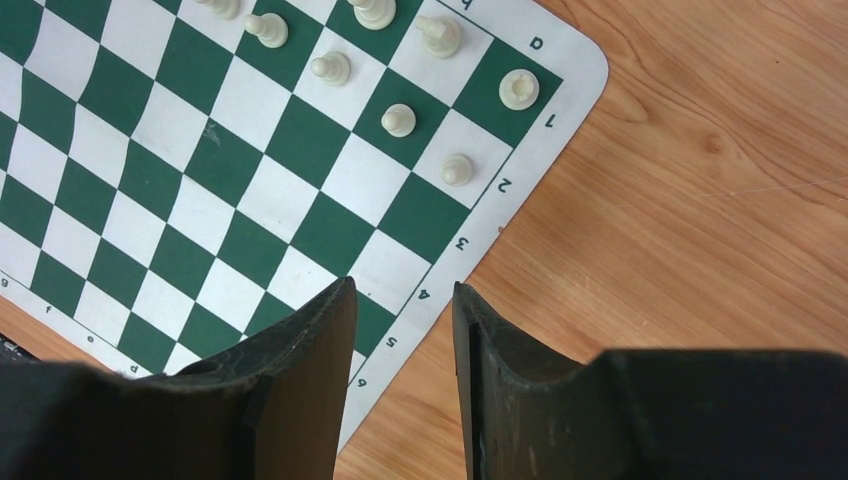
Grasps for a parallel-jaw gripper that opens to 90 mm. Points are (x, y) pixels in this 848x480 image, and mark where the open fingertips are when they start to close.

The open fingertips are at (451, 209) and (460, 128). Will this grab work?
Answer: Yes

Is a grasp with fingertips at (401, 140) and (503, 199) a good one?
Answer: No

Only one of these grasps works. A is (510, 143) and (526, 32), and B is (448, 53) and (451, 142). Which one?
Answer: A

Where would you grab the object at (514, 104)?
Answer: [[513, 25], [526, 151]]

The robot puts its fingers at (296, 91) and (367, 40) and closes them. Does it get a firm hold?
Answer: Yes

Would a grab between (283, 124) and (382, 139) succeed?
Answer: No

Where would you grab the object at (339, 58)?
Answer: [[304, 67], [364, 66]]

